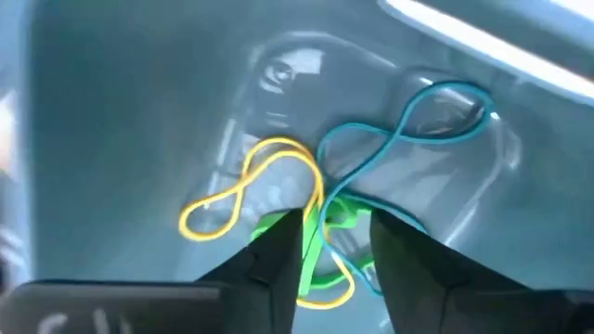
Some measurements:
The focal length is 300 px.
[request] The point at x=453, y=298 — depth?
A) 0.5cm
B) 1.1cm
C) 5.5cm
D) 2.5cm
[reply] C)
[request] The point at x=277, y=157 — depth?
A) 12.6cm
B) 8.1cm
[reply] A)
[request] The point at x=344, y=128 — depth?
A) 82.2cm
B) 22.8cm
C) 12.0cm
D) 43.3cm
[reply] C)
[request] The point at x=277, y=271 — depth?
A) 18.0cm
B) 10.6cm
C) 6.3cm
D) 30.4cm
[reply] C)
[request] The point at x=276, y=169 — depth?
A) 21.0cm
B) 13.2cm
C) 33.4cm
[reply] B)
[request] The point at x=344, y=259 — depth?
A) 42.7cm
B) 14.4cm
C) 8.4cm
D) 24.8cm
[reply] B)
